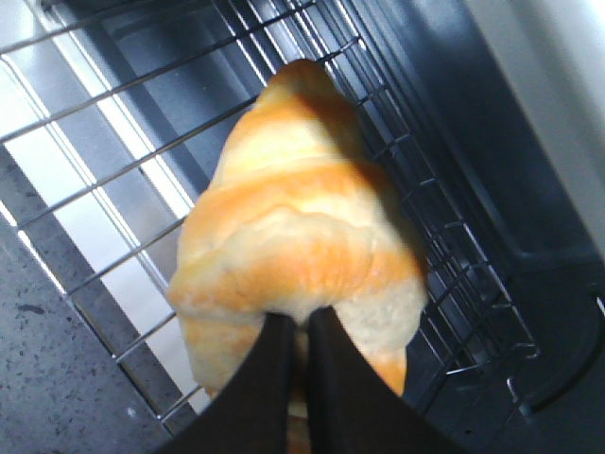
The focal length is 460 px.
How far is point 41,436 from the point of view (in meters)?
0.18

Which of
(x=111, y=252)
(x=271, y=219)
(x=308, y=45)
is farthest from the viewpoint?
(x=308, y=45)

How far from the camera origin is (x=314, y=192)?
0.12 metres

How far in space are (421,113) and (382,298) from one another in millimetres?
203

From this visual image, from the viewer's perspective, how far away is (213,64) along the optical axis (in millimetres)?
225

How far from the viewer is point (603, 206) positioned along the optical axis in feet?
0.23

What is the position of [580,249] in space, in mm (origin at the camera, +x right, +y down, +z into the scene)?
(167, 20, 278)

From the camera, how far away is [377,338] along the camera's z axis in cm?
12.5

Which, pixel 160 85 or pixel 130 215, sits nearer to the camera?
pixel 130 215

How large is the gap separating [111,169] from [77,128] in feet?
0.06

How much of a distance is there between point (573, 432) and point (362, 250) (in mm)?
146

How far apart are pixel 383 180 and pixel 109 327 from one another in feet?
0.46

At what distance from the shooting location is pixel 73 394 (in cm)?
19.2

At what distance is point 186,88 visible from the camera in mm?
213

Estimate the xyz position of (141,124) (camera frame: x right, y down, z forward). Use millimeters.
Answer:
(-67, -39, 197)

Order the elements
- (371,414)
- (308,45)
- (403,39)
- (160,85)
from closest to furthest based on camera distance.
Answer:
1. (371,414)
2. (160,85)
3. (308,45)
4. (403,39)

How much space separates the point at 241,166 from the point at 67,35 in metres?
0.10

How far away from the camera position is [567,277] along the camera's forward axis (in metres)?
0.27

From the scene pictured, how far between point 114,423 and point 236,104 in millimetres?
152

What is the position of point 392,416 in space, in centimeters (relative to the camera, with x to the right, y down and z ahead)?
(1.4, 3.0, 7.0)

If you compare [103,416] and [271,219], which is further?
[103,416]

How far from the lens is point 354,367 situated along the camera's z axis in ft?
0.28

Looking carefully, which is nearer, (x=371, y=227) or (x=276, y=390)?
(x=276, y=390)
